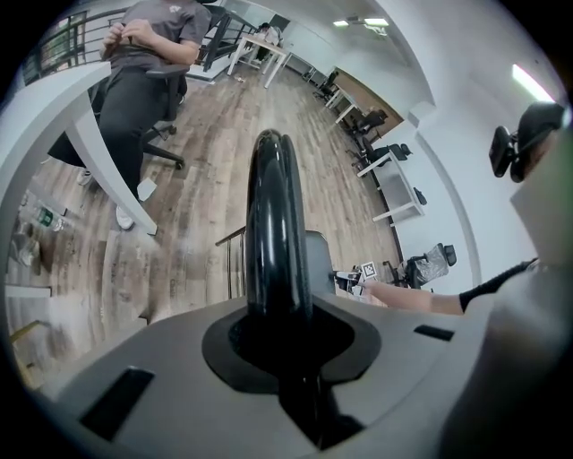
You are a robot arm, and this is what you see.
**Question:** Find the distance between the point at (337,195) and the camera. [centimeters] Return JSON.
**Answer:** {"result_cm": 159.6}

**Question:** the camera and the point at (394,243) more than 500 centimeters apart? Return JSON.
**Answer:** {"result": false}

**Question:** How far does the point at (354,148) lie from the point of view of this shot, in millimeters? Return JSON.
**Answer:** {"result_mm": 2845}

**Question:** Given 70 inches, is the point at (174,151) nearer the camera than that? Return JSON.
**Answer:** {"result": true}

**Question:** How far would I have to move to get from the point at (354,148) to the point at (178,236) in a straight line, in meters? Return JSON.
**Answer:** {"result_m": 3.707}

